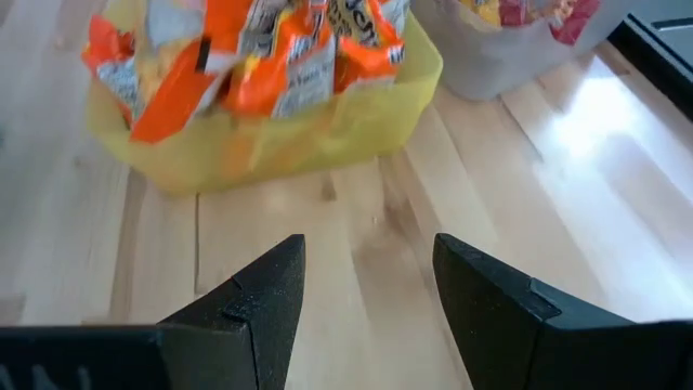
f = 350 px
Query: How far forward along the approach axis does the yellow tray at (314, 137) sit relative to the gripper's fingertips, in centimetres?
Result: Close to 10.5 centimetres.
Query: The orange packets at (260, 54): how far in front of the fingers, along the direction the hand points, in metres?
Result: About 0.055 metres.
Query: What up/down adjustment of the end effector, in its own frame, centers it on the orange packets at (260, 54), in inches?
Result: Shift 2.3 inches up.
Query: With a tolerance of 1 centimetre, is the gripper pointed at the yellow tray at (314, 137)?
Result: No.
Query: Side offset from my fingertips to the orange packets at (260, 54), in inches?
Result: Roughly 1.7 inches to the left.
